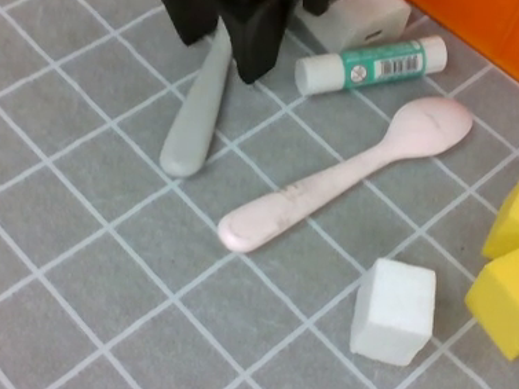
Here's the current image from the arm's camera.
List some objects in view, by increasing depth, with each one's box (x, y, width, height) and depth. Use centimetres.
1. white block: [350, 260, 86, 106]; 35.0 cm
2. pink spoon: [218, 98, 254, 155]; 44.1 cm
3. glue stick: [295, 36, 152, 60]; 44.4 cm

